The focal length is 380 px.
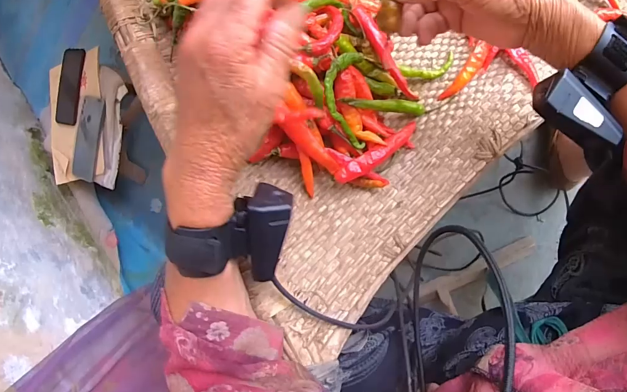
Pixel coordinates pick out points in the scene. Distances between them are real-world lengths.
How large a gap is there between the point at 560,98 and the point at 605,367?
0.187 meters

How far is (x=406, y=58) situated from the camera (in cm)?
36.6

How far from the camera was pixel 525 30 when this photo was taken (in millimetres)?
207

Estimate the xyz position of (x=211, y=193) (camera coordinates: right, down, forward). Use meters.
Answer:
(-0.062, 0.000, 0.223)

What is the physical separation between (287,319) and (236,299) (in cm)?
6.2

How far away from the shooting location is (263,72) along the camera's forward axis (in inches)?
8.17

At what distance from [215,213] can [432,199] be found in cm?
20.3

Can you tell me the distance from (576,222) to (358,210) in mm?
241

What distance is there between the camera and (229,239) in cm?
25.8

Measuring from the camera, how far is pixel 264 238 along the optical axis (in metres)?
0.258

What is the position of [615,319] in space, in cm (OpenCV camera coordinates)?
(23.0, 10.9, 22.0)

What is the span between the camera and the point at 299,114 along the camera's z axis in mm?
309

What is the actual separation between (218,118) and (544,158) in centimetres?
64.7

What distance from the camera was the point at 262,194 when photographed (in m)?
0.258

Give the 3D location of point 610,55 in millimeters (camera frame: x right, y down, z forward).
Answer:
(187, -92, 176)

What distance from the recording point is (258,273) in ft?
0.912

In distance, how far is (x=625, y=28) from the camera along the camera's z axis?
17.0 cm
